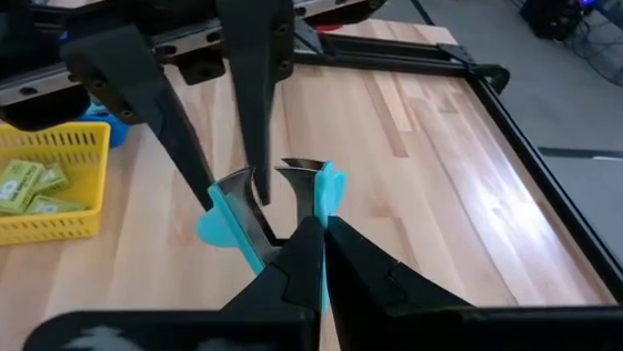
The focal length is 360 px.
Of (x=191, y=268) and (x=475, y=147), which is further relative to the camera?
(x=475, y=147)

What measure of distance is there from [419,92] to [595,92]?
277.4 centimetres

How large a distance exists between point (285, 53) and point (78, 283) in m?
0.286

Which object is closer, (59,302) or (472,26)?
(59,302)

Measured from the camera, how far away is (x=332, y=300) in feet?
0.308

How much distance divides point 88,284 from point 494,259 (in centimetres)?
42.7

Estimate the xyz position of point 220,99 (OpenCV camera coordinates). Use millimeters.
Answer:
(-128, -107, 504)

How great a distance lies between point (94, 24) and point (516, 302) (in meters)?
0.445

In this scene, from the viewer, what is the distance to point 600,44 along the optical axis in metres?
3.047

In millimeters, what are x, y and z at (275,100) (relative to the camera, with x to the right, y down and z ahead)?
(-52, -109, 527)

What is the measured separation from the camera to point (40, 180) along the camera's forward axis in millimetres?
347

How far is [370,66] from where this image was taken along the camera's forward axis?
628 mm

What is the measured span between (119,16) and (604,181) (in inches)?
99.27

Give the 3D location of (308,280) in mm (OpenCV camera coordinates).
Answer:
(-1, 20, 68)

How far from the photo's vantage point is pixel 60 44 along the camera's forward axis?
14.2cm

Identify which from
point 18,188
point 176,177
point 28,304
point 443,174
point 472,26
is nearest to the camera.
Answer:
point 28,304

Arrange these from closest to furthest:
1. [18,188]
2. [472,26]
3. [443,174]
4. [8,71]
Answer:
[8,71] < [18,188] < [443,174] < [472,26]

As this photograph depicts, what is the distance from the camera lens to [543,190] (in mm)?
518

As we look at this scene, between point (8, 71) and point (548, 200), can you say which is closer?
point (8, 71)

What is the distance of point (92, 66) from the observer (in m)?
0.135

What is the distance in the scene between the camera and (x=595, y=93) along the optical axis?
8.632 feet

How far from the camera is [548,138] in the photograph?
2.179 m

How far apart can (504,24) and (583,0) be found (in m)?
0.537
